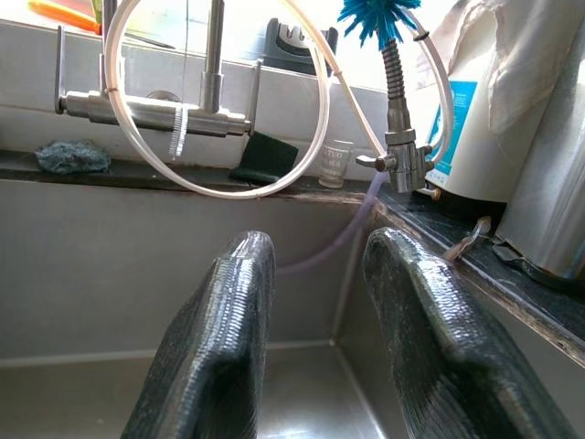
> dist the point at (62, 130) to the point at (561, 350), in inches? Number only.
18.8
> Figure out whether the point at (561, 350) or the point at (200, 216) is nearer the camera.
point at (561, 350)
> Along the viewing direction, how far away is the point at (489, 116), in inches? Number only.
14.1
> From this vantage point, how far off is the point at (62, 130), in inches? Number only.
15.0
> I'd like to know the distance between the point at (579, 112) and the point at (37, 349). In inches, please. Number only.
23.6
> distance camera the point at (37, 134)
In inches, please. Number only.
14.9
